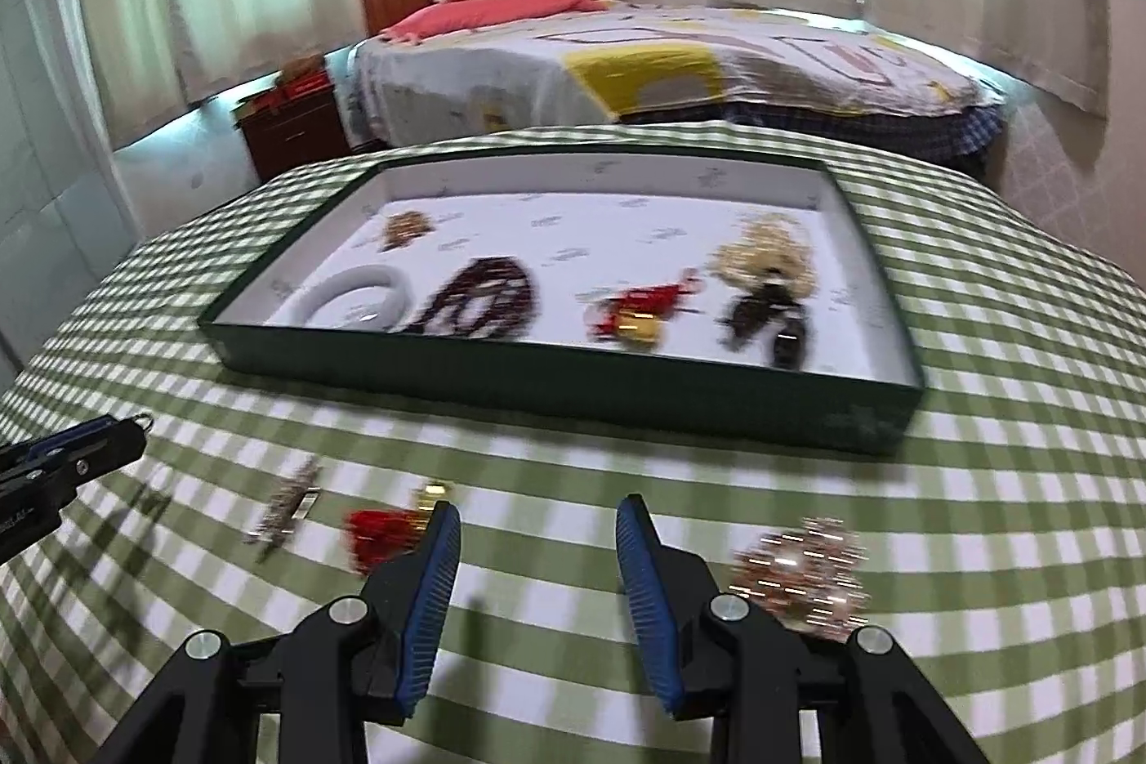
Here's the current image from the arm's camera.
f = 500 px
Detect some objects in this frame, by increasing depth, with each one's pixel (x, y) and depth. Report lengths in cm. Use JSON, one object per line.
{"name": "gold brooch", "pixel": [805, 578], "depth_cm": 11.7}
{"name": "red and gold ornament", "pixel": [376, 537], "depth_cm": 14.7}
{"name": "silver hair clip", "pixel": [294, 498], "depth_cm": 17.1}
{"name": "red and gold ornament", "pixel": [632, 315], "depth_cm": 20.7}
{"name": "white bangle", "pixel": [299, 310], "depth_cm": 25.8}
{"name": "green shallow box", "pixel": [586, 222], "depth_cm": 29.3}
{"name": "gold brooch", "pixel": [402, 229], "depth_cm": 30.8}
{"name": "brown wooden nightstand", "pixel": [307, 129], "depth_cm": 176.7}

